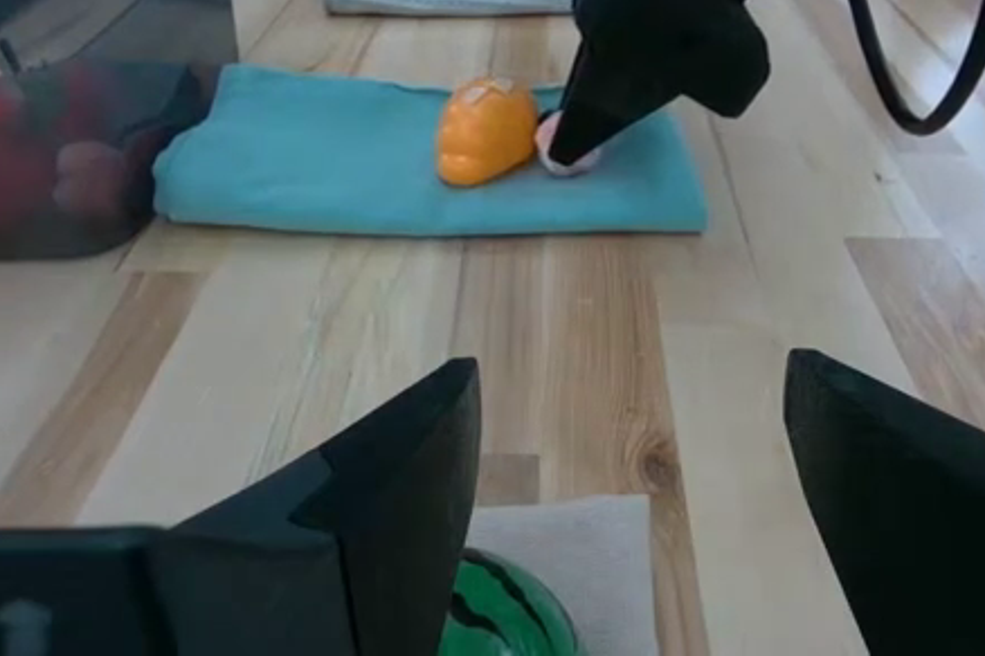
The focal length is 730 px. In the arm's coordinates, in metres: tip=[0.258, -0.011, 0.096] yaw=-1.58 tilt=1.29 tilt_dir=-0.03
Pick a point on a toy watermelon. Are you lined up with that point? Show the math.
Toy watermelon: at (507, 621)
Where the gripper would land if lowered vertically: below the picture
Error right in the picture ≈ -0.018 m
Error up in the picture ≈ -0.014 m, ignoring height (the point only appears above the landing spot because of the viewpoint)
Picture right, in the arm's axes = (cos(yaw), sin(yaw)) = (cos(-1.58), sin(-1.58)) = (-0.009, -1.000)
Picture up, in the arm's axes = (-sin(yaw), cos(yaw)) = (1.000, -0.009)
Move = error right · picture right + error up · picture up = -0.018 · (-0.009, -1.000) + (-0.014) · (1.000, -0.009) = (-0.014, 0.018) m
Goal = tip + move = (0.258, -0.011) + (-0.014, 0.018) = (0.244, 0.007) m
Length of the move = √((-0.014)² + 0.018²) = 0.023 m
Lined up (within 0.02 m)? 0.023 ≥ 0.02, so no
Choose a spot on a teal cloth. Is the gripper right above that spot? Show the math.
Teal cloth: at (309, 153)
Where the gripper would land if lowered vertically: below the picture
Error right in the picture ≈ -0.122 m
Error up in the picture ≈ 0.222 m
Picture right, in the arm's axes = (cos(yaw), sin(yaw)) = (cos(-1.58), sin(-1.58)) = (-0.009, -1.000)
Picture up, in the arm's axes = (-sin(yaw), cos(yaw)) = (1.000, -0.009)
Move = error right · picture right + error up · picture up = -0.122 · (-0.009, -1.000) + 0.222 · (1.000, -0.009) = (0.223, 0.120) m
Goal = tip + move = (0.258, -0.011) + (0.223, 0.120) = (0.481, 0.109) m
Length of the move = √(0.223² + 0.120²) = 0.253 m
Lined up (within 0.02 m)? 0.253 ≥ 0.02, so no
